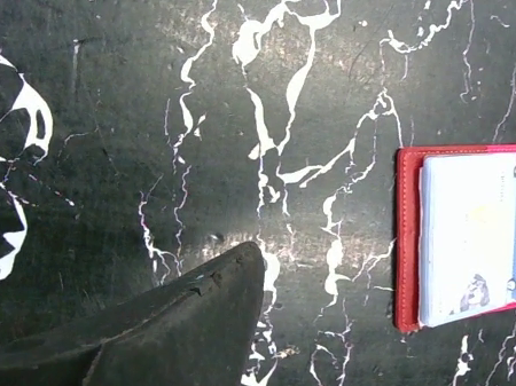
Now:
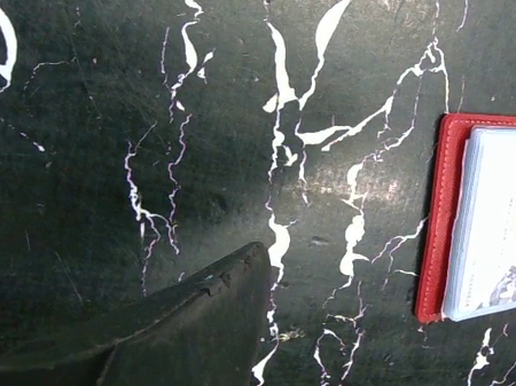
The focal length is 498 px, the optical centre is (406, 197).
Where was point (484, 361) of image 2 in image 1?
[465, 367]
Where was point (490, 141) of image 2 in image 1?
[441, 167]
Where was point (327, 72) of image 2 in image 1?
[298, 123]
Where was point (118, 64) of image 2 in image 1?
[131, 131]
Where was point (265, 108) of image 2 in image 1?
[250, 156]
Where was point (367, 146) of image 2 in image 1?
[337, 180]
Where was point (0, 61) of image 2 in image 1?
[40, 136]
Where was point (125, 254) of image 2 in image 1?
[141, 288]
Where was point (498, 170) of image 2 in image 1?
[450, 190]
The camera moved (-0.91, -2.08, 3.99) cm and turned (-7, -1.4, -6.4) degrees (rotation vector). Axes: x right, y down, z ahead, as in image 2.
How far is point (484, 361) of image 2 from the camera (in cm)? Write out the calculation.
In image 1: (465, 367)
Lens distortion: small
Corrected for the turn = (465, 367) rotated by (7, 1.4, 6.4) degrees = (460, 308)
Parallax in y = 308 - 361 = -53 px
Pixels from centre = 308 - 197 = 111 px
Depth = (focal length * move down - pixels from centre * move ahead) / parallax = (498 * (-2.08) - 111 * 3.99) / (-53) = (-1035.84 - 442.89) / (-53) = -1478.73 / (-53) = 27.9 cm
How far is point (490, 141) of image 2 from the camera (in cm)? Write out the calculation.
In image 1: (441, 167)
Lens distortion: small
Corrected for the turn = (441, 167) rotated by (7, 1.4, 6.4) degrees = (460, 110)
Parallax in y = 110 - 141 = -31 px
Pixels from centre = 110 - 197 = -87 px
Depth = (focal length * move down - pixels from centre * move ahead) / parallax = (498 * (-2.08) - (-87) * 3.99) / (-31) = (-1035.84 - (-347.13)) / (-31) = -688.71 / (-31) = 22.2 cm
